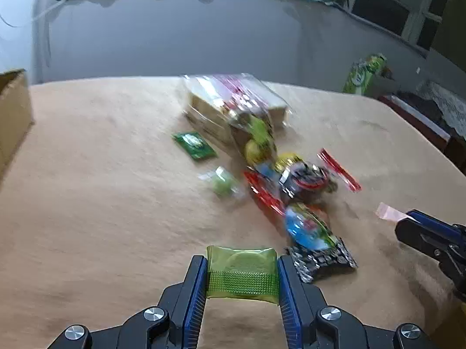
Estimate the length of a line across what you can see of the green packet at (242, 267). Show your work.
True size ~ 2.2 cm
Opposite edges: (241, 299), (244, 249)
Size in pixels = sqrt((244 - 241)**2 + (299 - 249)**2) = 50 px
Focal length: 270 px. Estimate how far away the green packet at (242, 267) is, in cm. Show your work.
Distance = focal length * true size / size in pixels = 270 * 2.2 / 50 = 11.9 cm
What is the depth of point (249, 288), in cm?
10.9
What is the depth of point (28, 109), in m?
0.216
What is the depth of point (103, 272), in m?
0.141
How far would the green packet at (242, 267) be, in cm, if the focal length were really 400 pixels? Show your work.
Distance = focal length * true size / size in pixels = 400 * 2.2 / 50 = 17.6 cm
